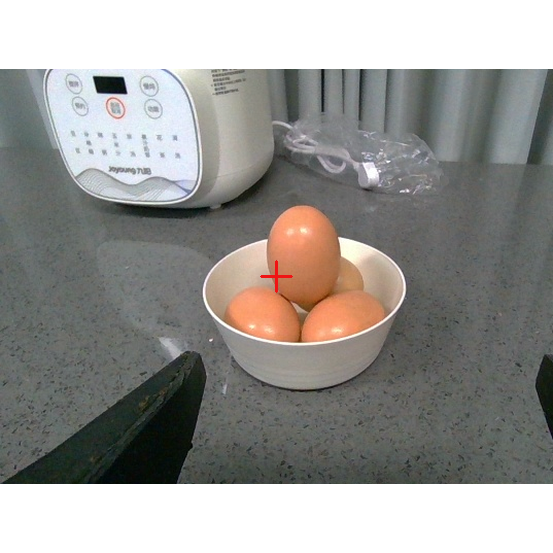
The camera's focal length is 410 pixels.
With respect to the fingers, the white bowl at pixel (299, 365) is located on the left.
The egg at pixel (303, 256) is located 13.0 cm from the end effector's fingertips.
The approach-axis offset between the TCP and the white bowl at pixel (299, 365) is 8.0 cm.
